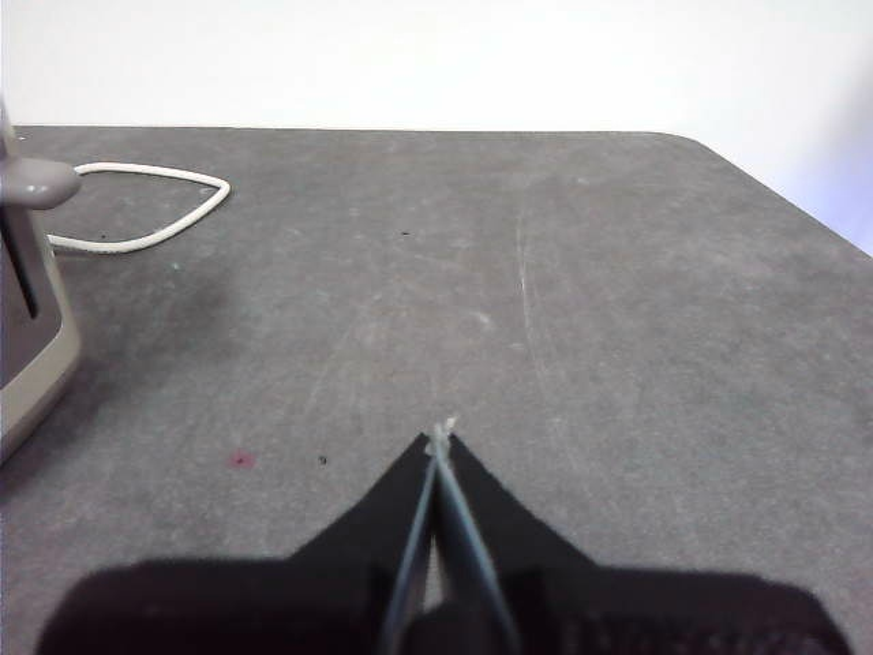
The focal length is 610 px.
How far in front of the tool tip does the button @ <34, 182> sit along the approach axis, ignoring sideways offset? 4.7 in ahead.
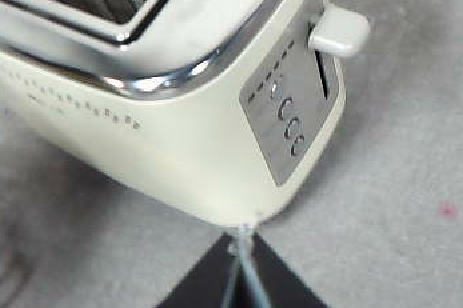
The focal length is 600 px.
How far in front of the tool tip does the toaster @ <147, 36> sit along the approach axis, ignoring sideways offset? 6.7 in ahead.
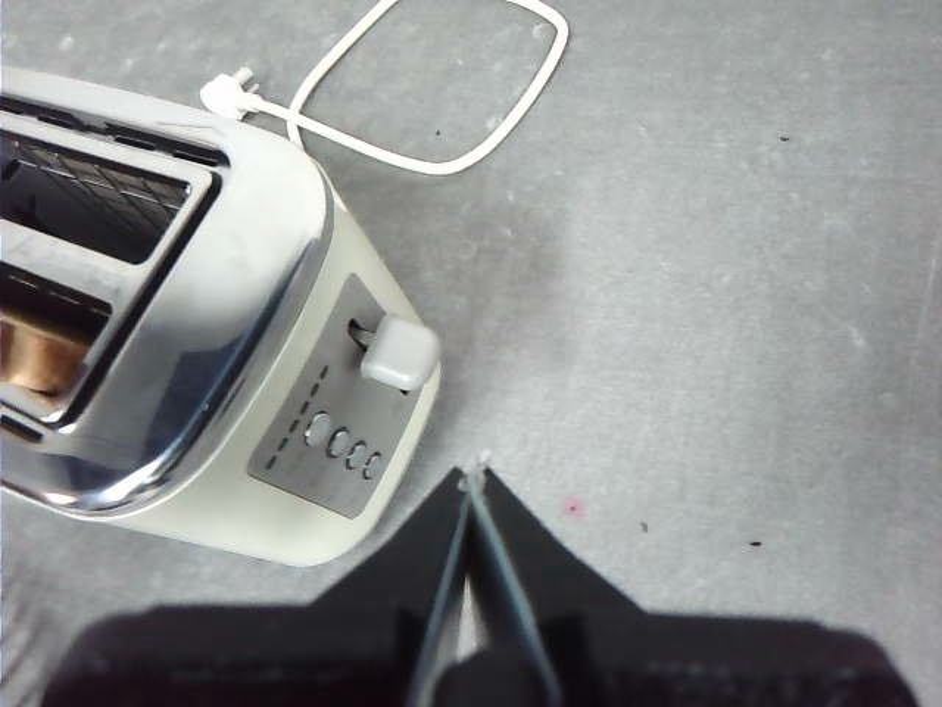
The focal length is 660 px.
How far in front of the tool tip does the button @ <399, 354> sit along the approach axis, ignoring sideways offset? 5.0 in ahead.
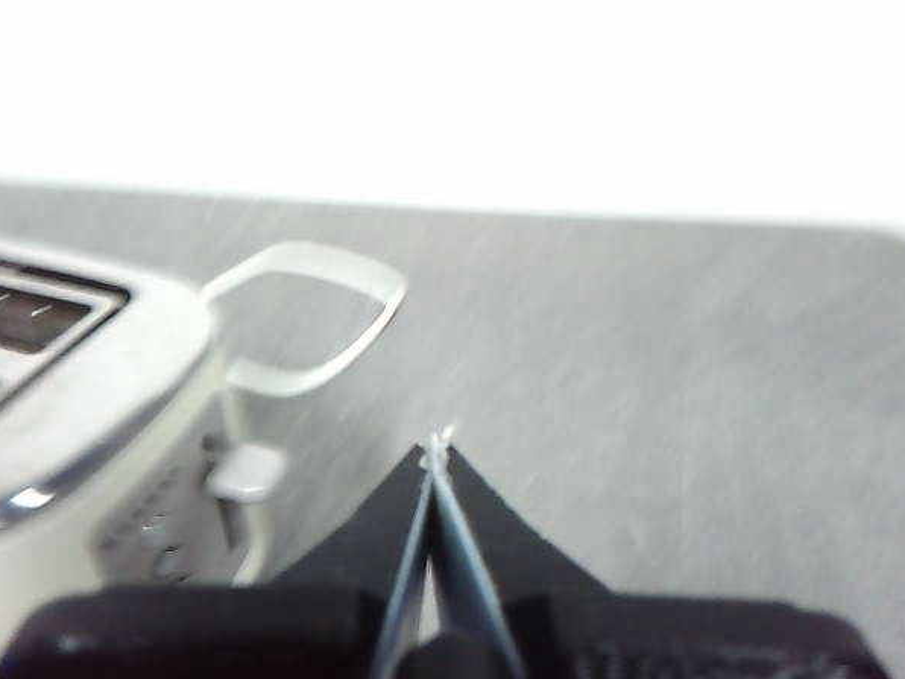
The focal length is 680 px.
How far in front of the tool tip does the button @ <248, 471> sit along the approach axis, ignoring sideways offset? 5.5 in ahead.
